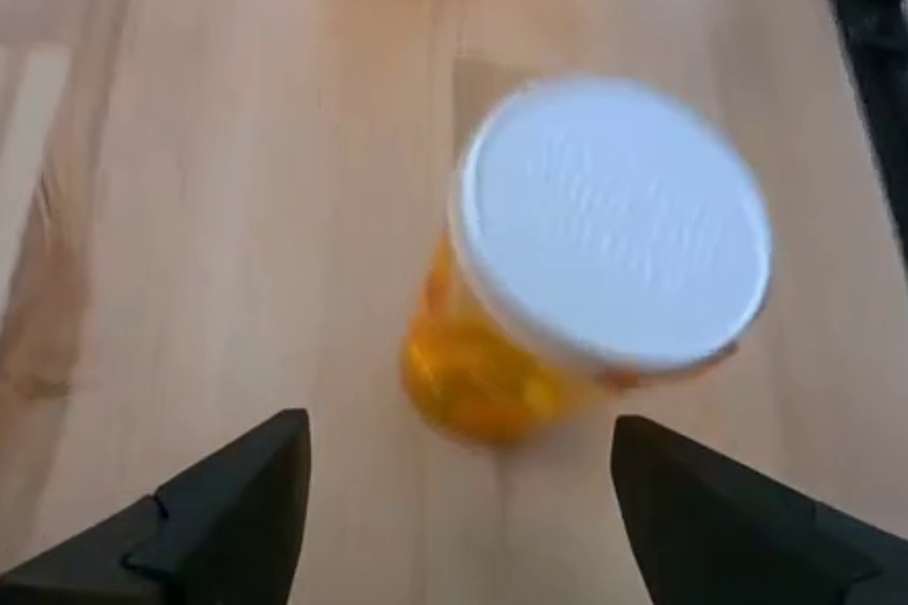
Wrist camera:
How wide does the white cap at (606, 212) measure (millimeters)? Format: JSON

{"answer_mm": 49}

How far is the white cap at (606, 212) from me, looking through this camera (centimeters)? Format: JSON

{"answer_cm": 9.9}

